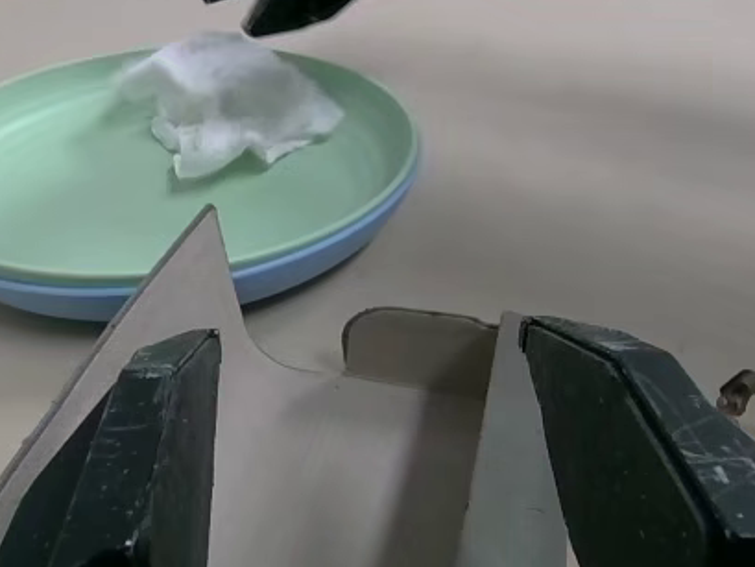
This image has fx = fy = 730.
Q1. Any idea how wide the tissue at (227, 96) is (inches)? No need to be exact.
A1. The tissue at (227, 96) has a width of 3 inches.

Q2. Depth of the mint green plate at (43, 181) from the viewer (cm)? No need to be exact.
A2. In this image, the depth of the mint green plate at (43, 181) is roughly 30 centimeters.

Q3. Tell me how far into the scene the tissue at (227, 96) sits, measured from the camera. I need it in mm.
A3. In camera coordinates, the tissue at (227, 96) has a depth of 307 millimeters.

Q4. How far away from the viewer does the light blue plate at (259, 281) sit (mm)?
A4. The light blue plate at (259, 281) sits 219 millimeters from the camera.

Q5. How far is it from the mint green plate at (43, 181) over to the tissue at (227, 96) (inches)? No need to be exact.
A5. The actual distance between the mint green plate at (43, 181) and the tissue at (227, 96) is close to 3 inches.

